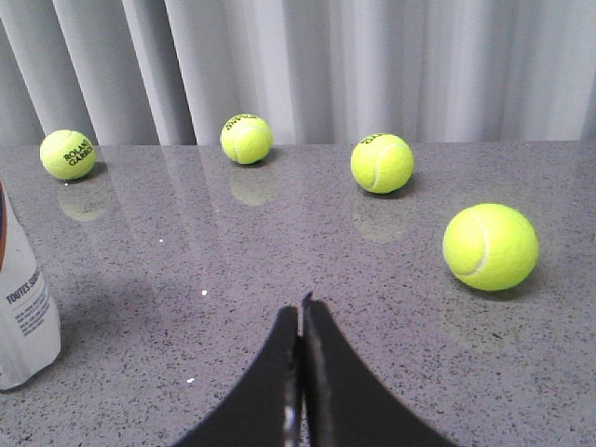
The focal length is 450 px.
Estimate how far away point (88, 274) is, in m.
0.43
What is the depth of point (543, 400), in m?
0.27
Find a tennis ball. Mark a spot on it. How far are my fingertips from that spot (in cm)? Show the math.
Where the fingertips would meet: pixel (304, 337), depth ≈ 11.7 cm
Tennis ball: pixel (491, 249), depth ≈ 32.0 cm
Ahead = object depth − fingertip depth = 32.0 − 11.7 = 20.3 cm
Right of the fingertips ≈ 13.1 cm
Down from the fingertips ≈ -0.7 cm
Distance = √(ahead² + right² + down²) = √(20.3² + 13.1² + (-0.7)²) = 24.2 cm
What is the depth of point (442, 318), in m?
0.33
